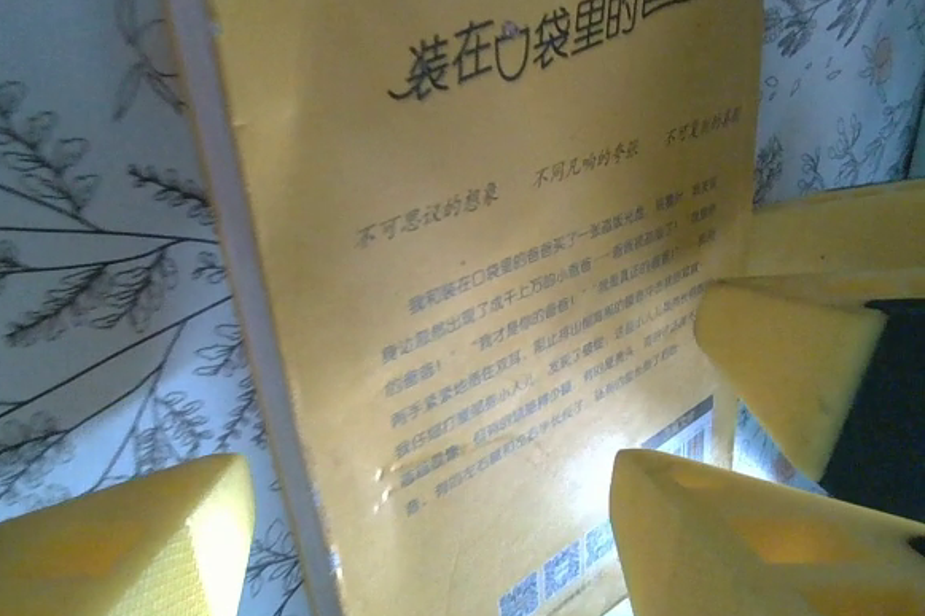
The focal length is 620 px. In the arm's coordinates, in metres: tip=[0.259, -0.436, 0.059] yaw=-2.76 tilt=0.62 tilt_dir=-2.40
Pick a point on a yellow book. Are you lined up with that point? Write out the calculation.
Yellow book: at (481, 107)
Going straight down, the gripper lands at: (366, 422)
Gap right in the picture ≈ 0.026 m
Gap up in the picture ≈ 0.053 m
Picture right, in the arm's axes = (cos(yaw), sin(yaw)) = (cos(-2.76), sin(-2.76)) = (-0.928, -0.372)
Picture up, in the arm's axes = (-sin(yaw), cos(yaw)) = (0.372, -0.928)
Move = gap right × picture right + gap up × picture up = 0.026 × (-0.928, -0.372) + 0.053 × (0.372, -0.928) = (-0.004, -0.059) m
New position = tip + move = (0.259, -0.436) + (-0.004, -0.059) = (0.255, -0.495) m
Distance to move = √((-0.004)² + (-0.059)²) = 0.059 m
Lined up (within 0.02 m)? 0.059 ≥ 0.02, so no
